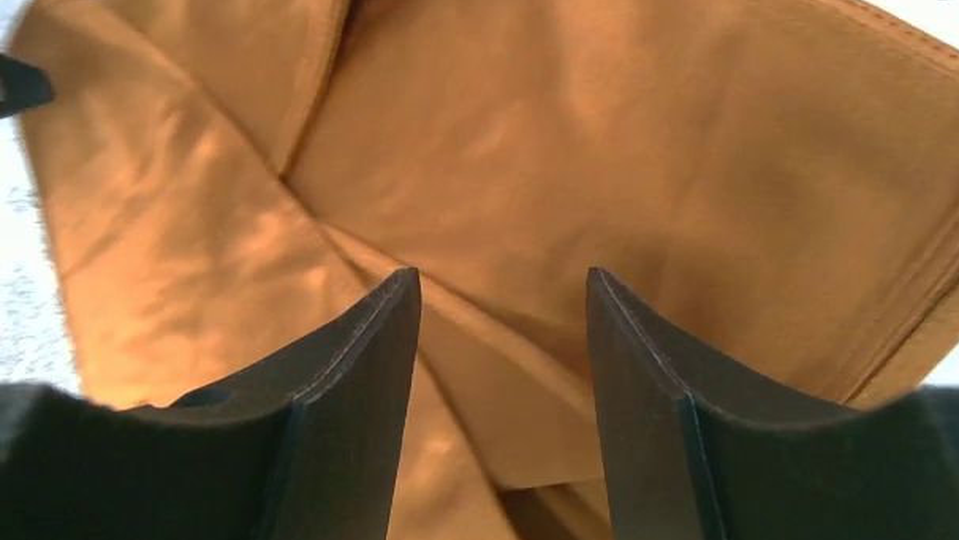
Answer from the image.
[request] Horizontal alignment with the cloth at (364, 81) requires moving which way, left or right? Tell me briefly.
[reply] Left.
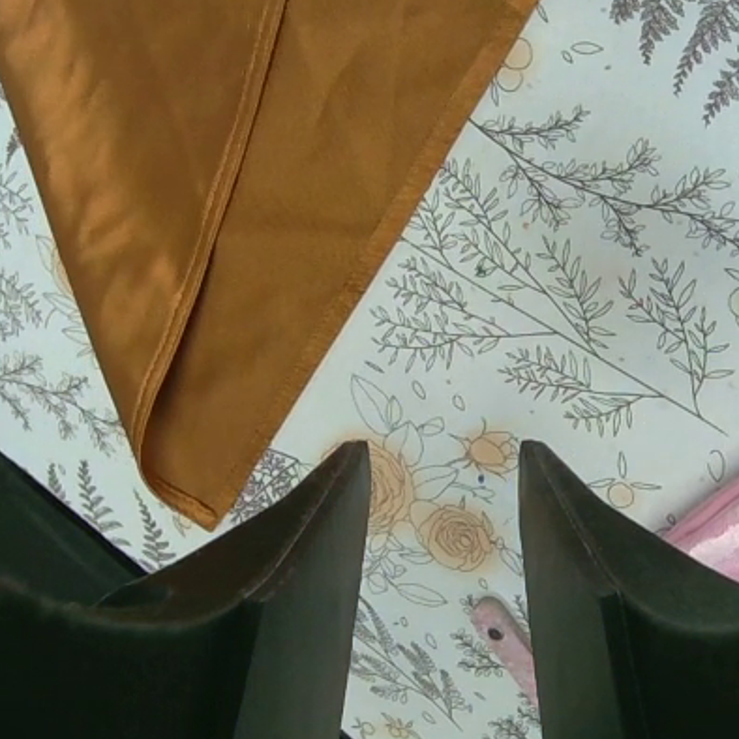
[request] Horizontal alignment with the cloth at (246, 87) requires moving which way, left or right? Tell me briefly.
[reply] Left.
